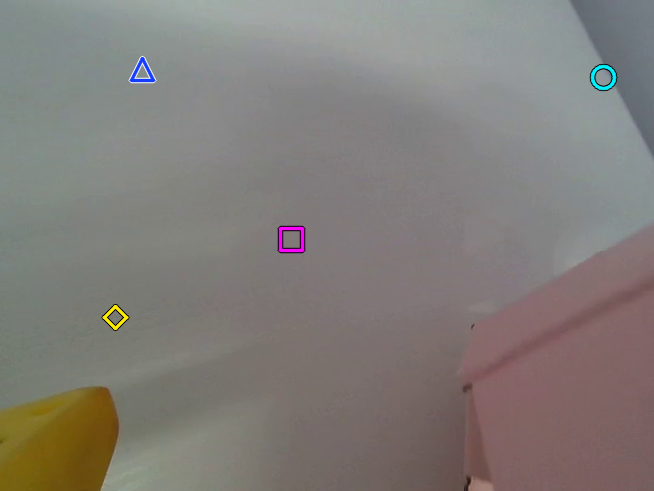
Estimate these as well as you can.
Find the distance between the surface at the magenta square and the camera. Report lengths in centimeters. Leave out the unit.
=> 21.5
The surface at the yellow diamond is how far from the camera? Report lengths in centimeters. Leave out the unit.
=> 15.8
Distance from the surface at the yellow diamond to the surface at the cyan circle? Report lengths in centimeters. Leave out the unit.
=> 70.3
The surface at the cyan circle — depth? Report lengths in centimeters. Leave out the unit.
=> 61.7
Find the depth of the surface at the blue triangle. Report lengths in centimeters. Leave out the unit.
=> 20.0
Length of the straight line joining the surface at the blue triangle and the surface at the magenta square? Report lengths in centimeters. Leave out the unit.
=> 10.5
